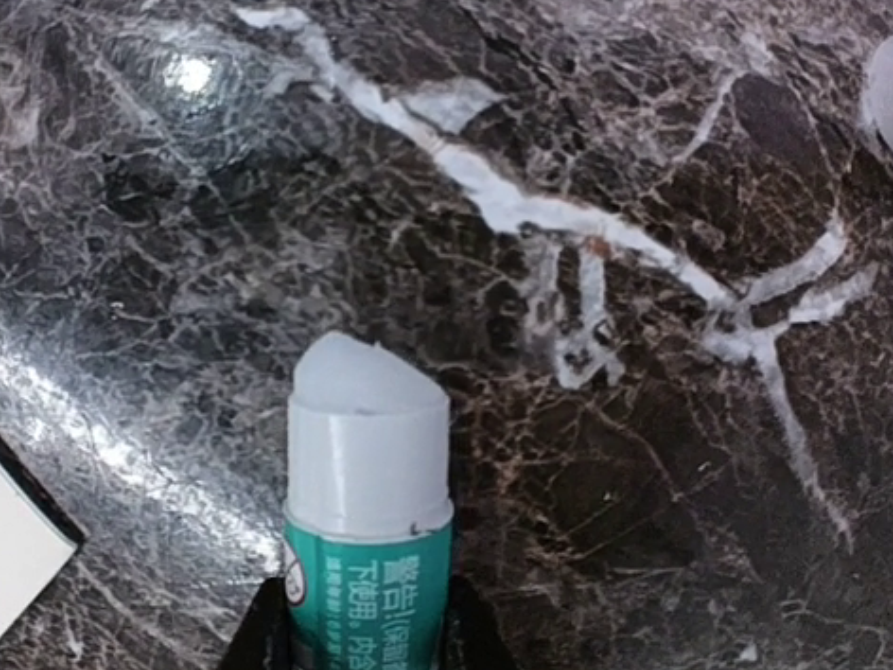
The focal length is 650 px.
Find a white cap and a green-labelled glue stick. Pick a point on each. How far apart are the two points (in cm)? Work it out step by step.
White cap: pixel (366, 415), depth: about 7.6 cm
Green-labelled glue stick: pixel (369, 506), depth: about 7.5 cm
Offset in the image plane: about 1.1 cm
Depth offset = 7.6 - 7.5 = 0.1 cm
Straight-line distance = sqrt(offset in the image plane^2 + depth offset^2) = sqrt(1.1^2 + 0.1^2) = 1.1 cm
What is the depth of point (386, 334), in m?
0.096
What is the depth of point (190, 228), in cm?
10.0
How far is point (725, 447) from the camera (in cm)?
8.9
